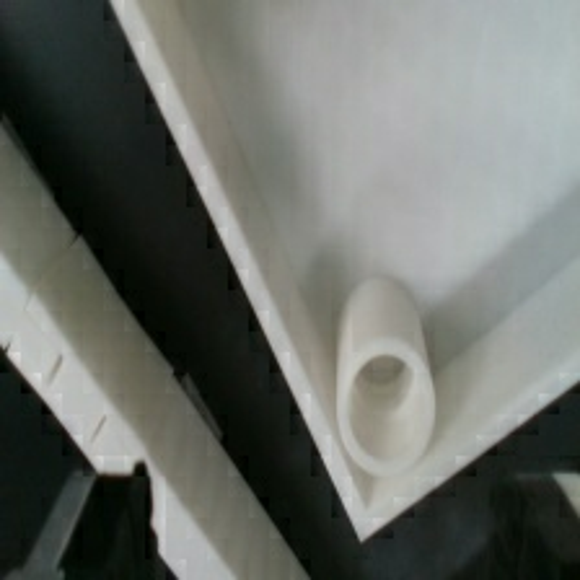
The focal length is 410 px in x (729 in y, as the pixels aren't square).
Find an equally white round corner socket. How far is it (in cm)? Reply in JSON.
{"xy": [384, 400], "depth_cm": 16.1}
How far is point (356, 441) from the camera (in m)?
0.14
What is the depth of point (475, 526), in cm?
18.5
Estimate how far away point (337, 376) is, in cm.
14.9
